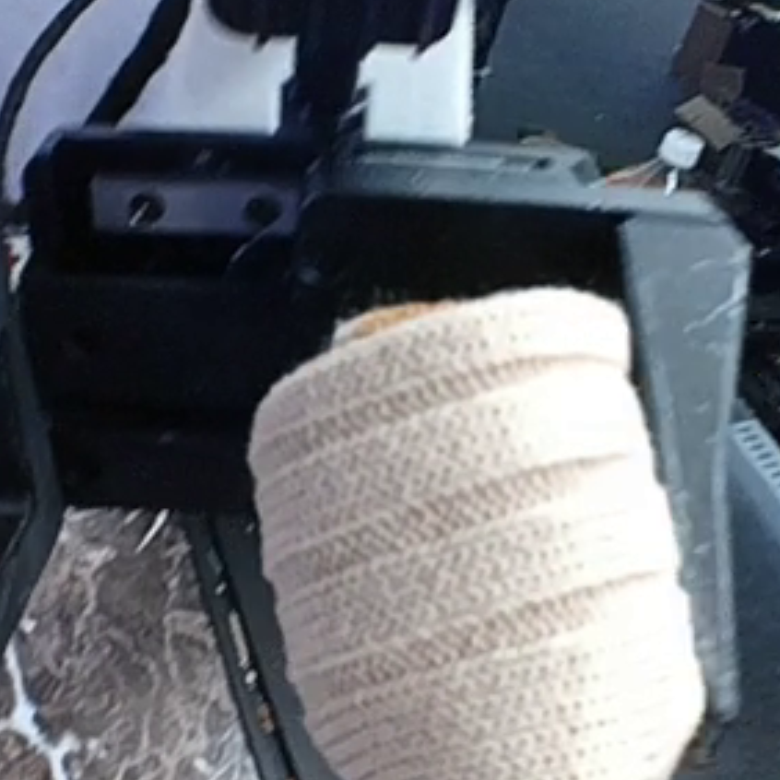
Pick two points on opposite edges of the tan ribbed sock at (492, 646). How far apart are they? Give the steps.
True span ≈ 3.7 cm
Endpoints: (298, 689), (687, 604)
Span in the image = √((687 − 298)² + (689 − 604)²) = 398 px
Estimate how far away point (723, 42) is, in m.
3.552
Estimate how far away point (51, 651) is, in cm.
43.9
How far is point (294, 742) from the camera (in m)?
0.450
